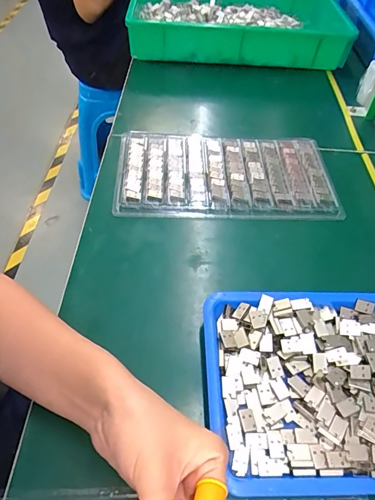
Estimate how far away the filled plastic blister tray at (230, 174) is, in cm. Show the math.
Edges: (116, 177), (332, 183)
Real size ≈ 30.2 cm
Size in the image = √((332 − 116)² + (183 − 177)²) = 216 px
Focal length ≈ 380 px
Distance = focal length × real size / size in the image = 380 × 30.2 / 216 = 53.1 cm
